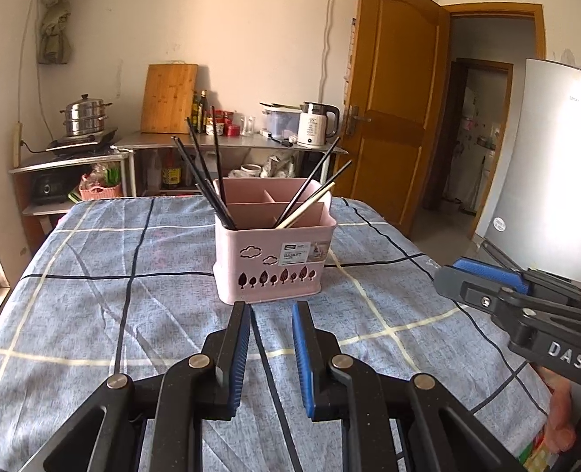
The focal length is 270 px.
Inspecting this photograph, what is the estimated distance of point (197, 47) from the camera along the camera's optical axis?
4.248 ft

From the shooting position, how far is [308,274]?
37.7 centimetres

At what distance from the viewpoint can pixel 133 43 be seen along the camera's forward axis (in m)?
1.13

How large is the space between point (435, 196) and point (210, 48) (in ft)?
9.93

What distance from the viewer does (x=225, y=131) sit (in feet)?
4.93

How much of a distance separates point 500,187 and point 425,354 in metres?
2.81

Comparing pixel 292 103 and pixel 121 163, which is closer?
pixel 121 163

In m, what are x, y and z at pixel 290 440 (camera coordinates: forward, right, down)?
(0.195, 0.003, 0.185)

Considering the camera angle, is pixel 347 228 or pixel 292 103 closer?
pixel 347 228

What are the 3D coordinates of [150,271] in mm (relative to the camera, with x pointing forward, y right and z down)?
(367, -209, 54)

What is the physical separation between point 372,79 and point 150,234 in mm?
1501

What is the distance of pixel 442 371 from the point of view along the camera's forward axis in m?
0.28

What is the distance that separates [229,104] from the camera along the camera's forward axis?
1538 millimetres

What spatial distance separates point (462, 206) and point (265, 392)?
405.0cm

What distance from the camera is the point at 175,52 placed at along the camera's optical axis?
1.26 metres

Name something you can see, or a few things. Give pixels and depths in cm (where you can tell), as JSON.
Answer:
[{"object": "pale wooden chopstick", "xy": [306, 206], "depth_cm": 30.3}, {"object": "blue checked cloth", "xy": [100, 305], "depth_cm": 28.6}, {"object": "kettle", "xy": [316, 125], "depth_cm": 131.6}, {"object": "pink divided basket", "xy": [275, 257], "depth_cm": 33.8}, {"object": "white fridge", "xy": [564, 160]}, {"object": "wooden door", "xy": [391, 107], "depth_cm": 149.3}]

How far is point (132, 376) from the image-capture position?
0.22 meters

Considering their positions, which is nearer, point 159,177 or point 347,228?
point 347,228
